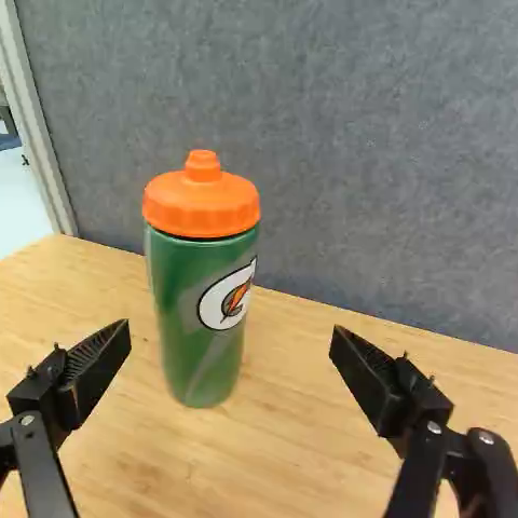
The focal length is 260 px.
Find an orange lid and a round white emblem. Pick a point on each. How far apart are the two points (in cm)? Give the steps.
Orange lid: pixel (201, 206), depth ~ 13.3 cm
Round white emblem: pixel (227, 294), depth ~ 16.4 cm
Offset across the image ~ 5.0 cm
Depth offset = 16.4 - 13.3 = 3.1 cm
Total distance = sqrt(offset across the image**2 + depth offset**2) = sqrt(5.0**2 + 3.1**2) = 5.9 cm
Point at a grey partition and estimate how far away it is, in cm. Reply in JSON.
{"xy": [359, 161], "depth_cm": 28.8}
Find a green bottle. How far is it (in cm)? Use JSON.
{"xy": [199, 286], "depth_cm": 15.5}
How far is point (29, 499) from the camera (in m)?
0.077
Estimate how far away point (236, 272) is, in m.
0.157
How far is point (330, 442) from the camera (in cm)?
23.2
